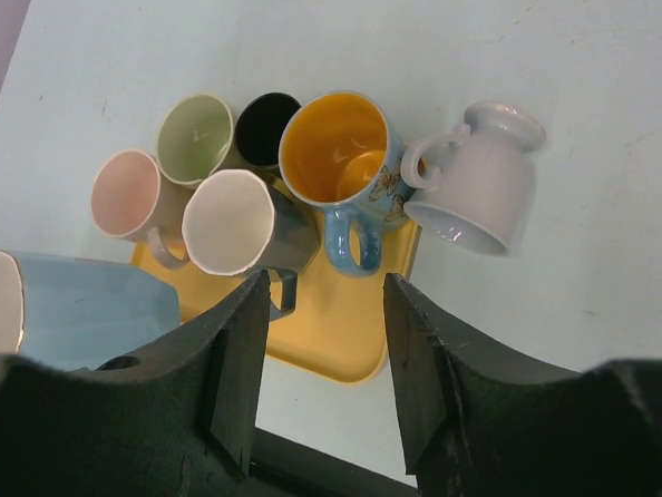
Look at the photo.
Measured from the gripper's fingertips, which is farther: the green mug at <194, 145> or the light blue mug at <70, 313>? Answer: green mug
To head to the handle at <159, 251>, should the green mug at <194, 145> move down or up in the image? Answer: down
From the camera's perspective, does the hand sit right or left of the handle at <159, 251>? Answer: right
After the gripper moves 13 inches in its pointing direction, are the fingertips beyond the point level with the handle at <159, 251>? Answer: Yes
